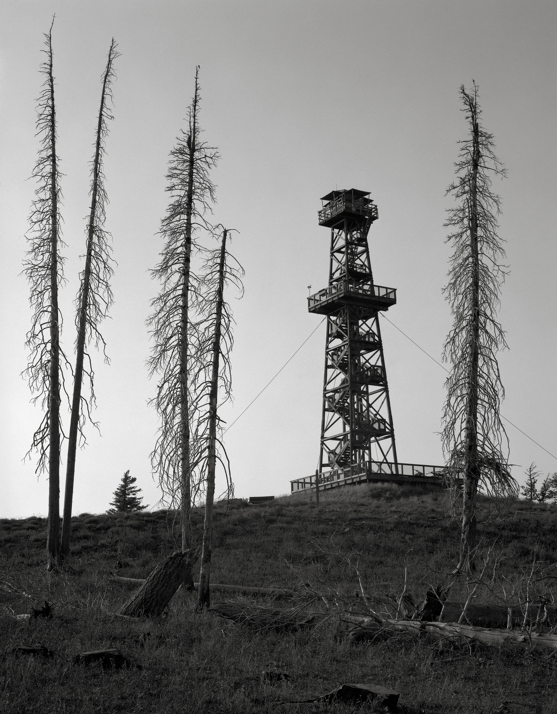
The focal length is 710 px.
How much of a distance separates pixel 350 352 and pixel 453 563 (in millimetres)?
21745

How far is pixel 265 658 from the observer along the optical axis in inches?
396

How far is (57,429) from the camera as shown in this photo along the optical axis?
65.9 ft

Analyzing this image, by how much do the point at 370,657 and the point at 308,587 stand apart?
7.43 ft

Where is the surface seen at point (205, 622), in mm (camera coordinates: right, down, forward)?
(-1246, 4543, 12086)

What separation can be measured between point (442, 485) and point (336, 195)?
21.7m

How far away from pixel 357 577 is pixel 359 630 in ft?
20.9

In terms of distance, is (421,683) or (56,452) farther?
(56,452)

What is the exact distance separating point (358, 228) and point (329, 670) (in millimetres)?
39550

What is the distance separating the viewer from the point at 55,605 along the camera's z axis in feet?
40.4

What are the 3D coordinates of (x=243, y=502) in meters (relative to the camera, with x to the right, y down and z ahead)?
(-1.89, 7.86, 38.00)

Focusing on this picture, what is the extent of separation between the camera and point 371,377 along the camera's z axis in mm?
43312

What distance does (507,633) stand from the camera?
424 inches

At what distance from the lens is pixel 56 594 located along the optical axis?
1397 centimetres

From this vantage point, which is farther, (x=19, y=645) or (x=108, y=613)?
(x=108, y=613)

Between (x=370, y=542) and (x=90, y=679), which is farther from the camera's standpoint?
(x=370, y=542)

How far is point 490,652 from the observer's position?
10570 millimetres

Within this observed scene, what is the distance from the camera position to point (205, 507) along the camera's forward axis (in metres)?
15.3

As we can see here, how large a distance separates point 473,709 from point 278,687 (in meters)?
2.29

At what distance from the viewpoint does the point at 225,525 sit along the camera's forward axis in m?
27.8

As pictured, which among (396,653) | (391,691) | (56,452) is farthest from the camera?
(56,452)

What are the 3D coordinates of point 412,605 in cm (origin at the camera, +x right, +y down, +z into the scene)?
(236, 436, 1241)

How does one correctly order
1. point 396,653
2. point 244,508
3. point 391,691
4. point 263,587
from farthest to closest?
point 244,508, point 263,587, point 396,653, point 391,691
